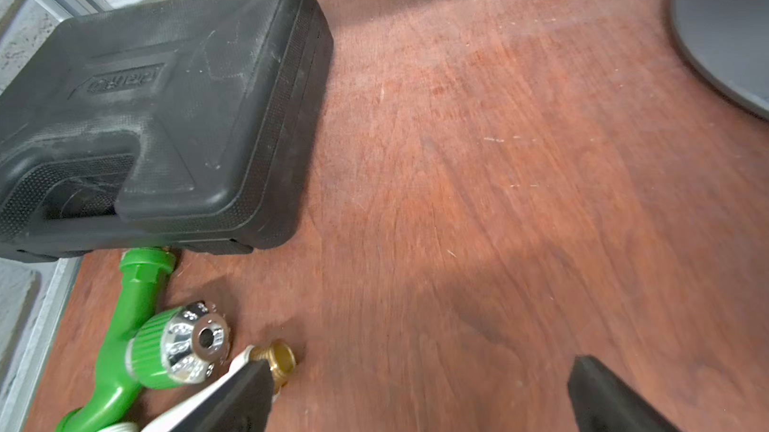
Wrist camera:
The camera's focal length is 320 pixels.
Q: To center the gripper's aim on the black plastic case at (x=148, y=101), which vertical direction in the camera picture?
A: up
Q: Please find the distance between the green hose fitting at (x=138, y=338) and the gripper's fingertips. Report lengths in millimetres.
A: 154
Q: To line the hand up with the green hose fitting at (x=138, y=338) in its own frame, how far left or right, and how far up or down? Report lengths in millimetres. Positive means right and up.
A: (-141, -45)
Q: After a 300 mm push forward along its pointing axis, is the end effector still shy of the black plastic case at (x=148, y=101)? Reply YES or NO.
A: NO.
